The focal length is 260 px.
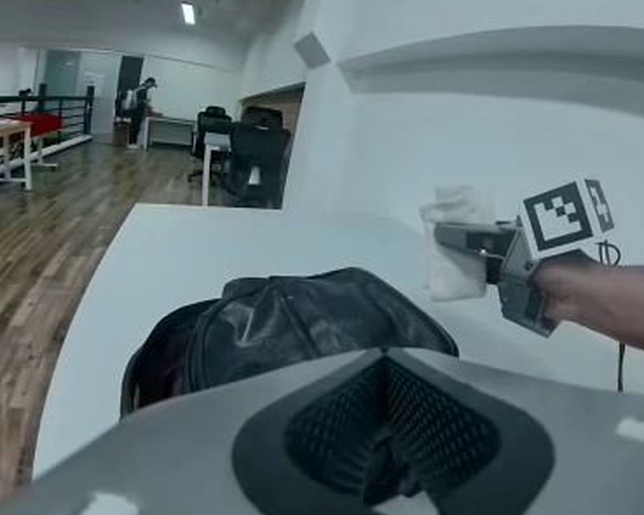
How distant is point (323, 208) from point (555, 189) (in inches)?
63.63

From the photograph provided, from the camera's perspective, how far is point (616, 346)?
0.391 m

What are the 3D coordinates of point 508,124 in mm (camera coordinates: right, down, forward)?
(583, -421, 633)

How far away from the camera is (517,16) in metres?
0.402

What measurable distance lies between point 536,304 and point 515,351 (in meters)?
0.289

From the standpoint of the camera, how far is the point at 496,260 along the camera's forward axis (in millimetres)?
270

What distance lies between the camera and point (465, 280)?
0.976ft

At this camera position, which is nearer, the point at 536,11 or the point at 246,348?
the point at 246,348

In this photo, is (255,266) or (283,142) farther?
(283,142)

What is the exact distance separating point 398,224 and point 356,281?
2.388ft

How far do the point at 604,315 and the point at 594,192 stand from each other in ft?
0.368

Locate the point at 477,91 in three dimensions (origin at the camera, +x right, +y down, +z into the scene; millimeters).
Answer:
(535, -594, 715)

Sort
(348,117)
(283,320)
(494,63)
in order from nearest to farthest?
(283,320)
(494,63)
(348,117)

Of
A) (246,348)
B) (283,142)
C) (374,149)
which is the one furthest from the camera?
(283,142)

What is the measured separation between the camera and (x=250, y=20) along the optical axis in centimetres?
404.4

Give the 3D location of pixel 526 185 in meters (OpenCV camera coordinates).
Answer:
(0.604, -0.206, 0.615)

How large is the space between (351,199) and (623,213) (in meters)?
1.290

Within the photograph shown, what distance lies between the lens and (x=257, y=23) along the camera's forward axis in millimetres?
4130

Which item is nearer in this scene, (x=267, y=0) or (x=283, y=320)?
(x=283, y=320)

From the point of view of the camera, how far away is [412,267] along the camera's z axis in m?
0.704

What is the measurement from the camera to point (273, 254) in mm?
640

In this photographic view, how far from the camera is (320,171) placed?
1.628 m

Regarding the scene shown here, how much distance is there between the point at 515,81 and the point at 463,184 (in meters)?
0.404
